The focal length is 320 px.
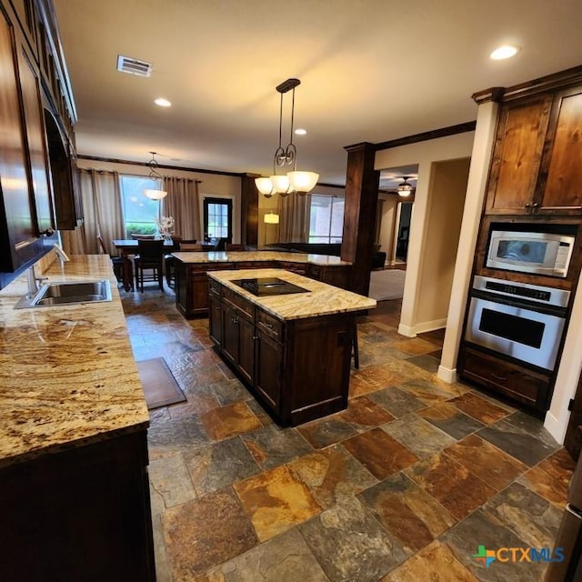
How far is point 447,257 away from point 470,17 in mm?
3195

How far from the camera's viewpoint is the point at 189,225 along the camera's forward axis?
791 cm

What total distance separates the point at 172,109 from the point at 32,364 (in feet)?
10.4

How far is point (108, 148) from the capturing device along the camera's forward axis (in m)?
5.82

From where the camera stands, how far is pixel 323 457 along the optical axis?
81.0 inches

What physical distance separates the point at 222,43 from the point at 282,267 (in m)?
3.34

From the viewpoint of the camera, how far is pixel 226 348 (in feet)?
10.4

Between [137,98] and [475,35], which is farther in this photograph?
[137,98]

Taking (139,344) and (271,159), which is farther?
(271,159)

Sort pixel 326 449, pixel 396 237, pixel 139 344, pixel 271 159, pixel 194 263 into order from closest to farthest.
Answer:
pixel 326 449
pixel 139 344
pixel 194 263
pixel 271 159
pixel 396 237

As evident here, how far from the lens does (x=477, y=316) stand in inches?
113

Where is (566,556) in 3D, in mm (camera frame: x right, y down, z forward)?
(740, 713, 852)

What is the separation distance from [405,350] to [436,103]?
2631mm

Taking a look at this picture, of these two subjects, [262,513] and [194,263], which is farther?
[194,263]

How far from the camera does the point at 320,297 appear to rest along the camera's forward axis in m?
2.53

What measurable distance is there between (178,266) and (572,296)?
4.61 m

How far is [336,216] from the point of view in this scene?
1114cm

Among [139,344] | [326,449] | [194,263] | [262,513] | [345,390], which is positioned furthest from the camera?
[194,263]

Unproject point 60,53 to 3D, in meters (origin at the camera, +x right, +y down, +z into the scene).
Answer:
(-1.63, -1.68, 2.24)

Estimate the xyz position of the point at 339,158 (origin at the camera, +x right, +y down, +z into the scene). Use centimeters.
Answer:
(88, -240, 575)

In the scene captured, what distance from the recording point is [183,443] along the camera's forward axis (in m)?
2.14

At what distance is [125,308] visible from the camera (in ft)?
16.5

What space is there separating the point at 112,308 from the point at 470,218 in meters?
2.93
